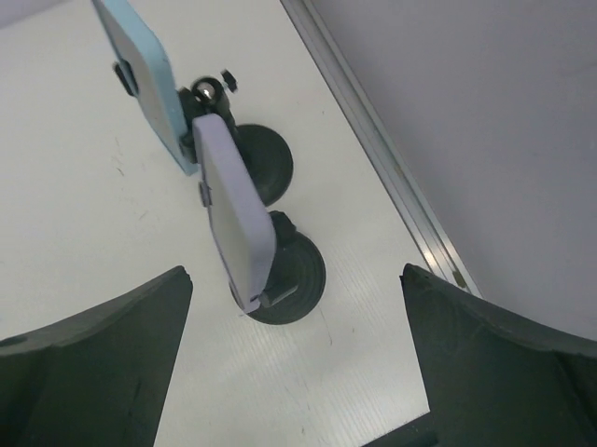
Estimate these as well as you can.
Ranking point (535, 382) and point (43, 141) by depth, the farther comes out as point (43, 141).
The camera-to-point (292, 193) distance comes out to 45 cm.
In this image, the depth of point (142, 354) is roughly 10 cm.
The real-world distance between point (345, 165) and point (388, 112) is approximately 9 cm.
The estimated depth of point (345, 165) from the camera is 45 cm.
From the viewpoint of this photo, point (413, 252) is 43 cm away.
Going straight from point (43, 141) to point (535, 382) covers 59 cm.
